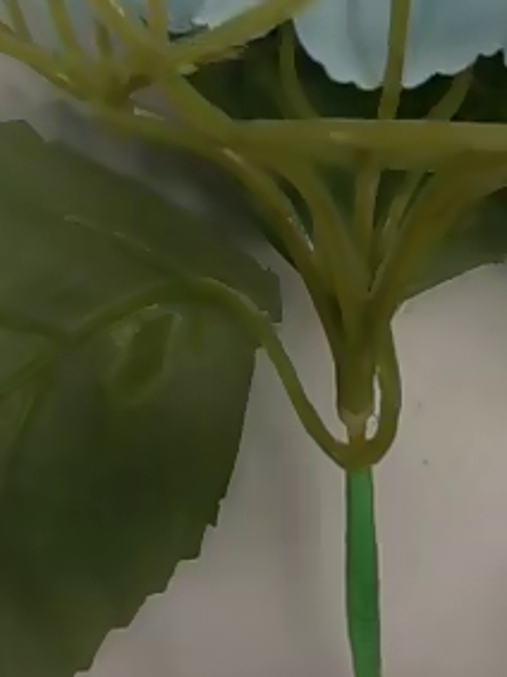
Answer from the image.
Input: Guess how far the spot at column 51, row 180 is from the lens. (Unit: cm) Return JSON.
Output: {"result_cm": 12.6}
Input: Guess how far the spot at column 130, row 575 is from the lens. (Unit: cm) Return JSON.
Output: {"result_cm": 14.8}
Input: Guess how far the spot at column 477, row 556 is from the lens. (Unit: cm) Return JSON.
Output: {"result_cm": 15.7}
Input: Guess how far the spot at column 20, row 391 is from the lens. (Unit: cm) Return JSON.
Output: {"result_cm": 13.4}
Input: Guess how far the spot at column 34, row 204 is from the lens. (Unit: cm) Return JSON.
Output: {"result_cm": 12.7}
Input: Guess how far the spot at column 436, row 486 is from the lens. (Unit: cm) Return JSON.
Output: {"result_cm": 15.2}
